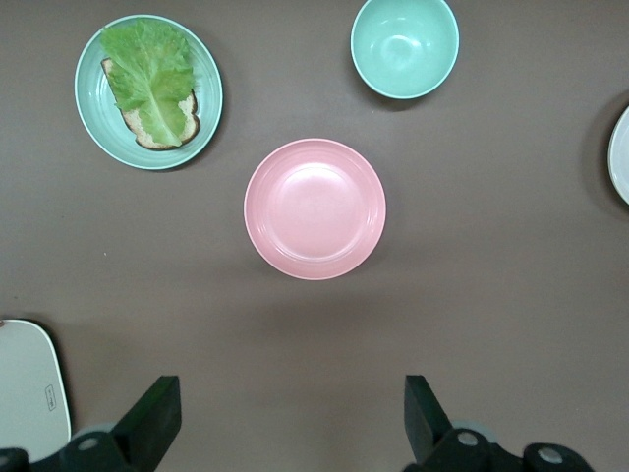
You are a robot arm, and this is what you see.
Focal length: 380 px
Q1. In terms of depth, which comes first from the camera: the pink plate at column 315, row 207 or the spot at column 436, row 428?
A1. the spot at column 436, row 428

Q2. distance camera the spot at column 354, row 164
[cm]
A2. 52.8 centimeters

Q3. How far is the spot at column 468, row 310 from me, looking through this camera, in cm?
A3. 57.7 centimeters

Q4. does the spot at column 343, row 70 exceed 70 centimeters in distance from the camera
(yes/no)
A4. no

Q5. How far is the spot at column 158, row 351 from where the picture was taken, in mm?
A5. 593 millimeters

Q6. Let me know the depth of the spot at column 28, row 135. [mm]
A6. 545 millimeters

